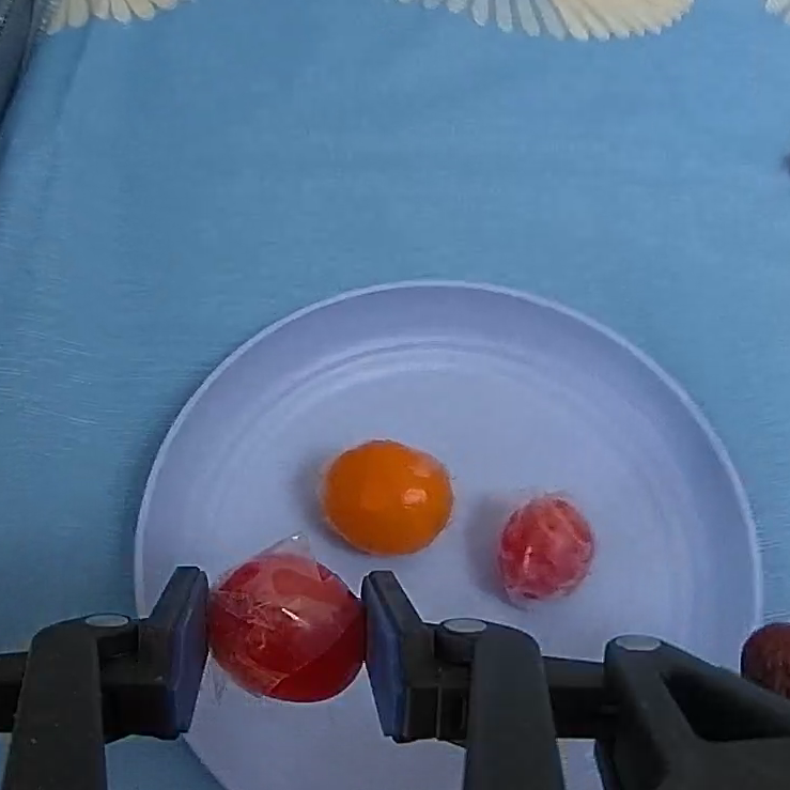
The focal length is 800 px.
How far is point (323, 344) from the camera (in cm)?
27.9
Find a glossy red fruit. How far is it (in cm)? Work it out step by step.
Position in the image: (284, 626)
Opposite edges: (232, 570), (341, 692)
Size in the image = sqrt((341 - 232)**2 + (692 - 570)**2) = 164 px
Physical size ~ 3.0 cm
Distance = focal length * physical size / size in the image = 800 * 3.0 / 164 = 14.6 cm
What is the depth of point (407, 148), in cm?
35.9
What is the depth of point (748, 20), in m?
0.424
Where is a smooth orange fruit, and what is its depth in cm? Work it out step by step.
Position in the image: (386, 496)
Opposite edges: (320, 498), (453, 498)
Size in the image = 453 - 320 = 133 px
Physical size ~ 4.2 cm
Distance = focal length * physical size / size in the image = 800 * 4.2 / 133 = 25.3 cm
